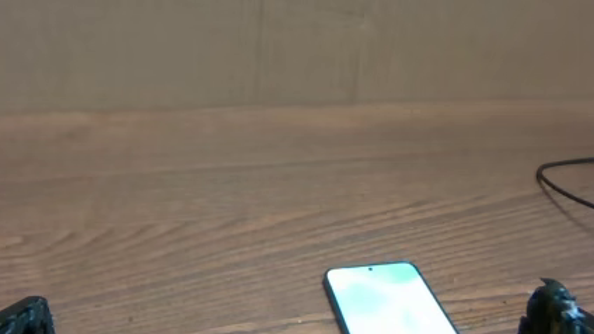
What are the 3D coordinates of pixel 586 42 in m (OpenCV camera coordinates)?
(0.469, -0.201, 0.752)

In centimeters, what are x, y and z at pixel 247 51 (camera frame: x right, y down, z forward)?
(-6.7, -15.4, 60.5)

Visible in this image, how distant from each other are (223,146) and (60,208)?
19.1 cm

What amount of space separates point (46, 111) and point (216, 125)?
8.59 inches

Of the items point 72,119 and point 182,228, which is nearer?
point 182,228

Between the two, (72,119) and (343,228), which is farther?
(72,119)

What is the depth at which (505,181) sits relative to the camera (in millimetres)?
516

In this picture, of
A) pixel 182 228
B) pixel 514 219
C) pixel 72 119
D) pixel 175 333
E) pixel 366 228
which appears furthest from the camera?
pixel 72 119

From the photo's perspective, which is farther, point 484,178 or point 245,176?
point 484,178

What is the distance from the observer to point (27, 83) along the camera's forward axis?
543 mm

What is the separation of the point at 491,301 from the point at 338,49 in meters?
0.402

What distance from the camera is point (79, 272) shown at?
33.4 centimetres

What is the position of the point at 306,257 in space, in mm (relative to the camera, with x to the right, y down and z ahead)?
(7, 74, 376)

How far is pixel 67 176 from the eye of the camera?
1.462ft

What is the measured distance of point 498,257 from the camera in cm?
39.9

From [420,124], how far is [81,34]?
17.92 inches

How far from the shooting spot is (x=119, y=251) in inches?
14.11

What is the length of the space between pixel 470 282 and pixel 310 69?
37.6 centimetres

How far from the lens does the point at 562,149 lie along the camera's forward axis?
60.5cm

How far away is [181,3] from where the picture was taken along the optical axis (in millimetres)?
553

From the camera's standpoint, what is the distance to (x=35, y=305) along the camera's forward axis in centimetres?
8.9

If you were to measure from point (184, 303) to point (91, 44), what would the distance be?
376 millimetres

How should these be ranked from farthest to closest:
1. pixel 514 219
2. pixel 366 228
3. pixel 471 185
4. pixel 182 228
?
1. pixel 471 185
2. pixel 514 219
3. pixel 366 228
4. pixel 182 228
